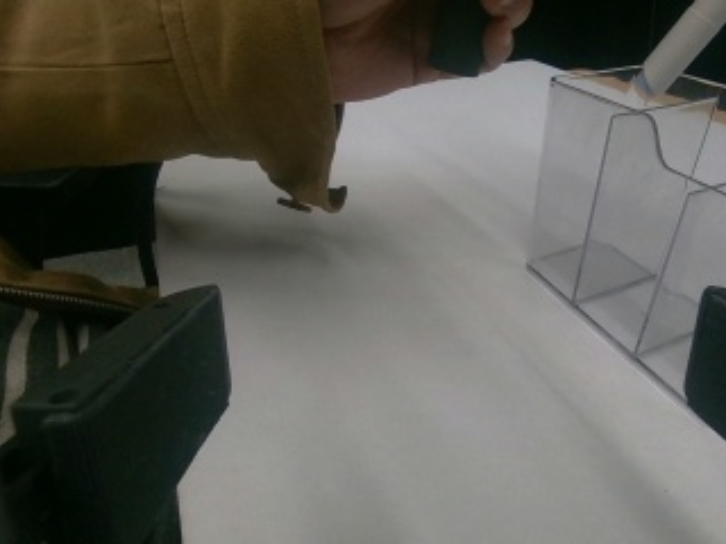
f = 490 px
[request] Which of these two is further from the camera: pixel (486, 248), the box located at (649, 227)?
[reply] Pixel (486, 248)
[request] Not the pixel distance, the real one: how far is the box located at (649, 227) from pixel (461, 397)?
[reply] 10 cm
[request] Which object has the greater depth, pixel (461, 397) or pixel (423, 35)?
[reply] Pixel (423, 35)
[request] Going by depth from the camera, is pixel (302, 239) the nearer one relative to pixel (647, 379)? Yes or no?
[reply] No
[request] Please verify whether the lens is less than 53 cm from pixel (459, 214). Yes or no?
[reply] Yes
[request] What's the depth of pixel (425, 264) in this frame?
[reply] 28 cm
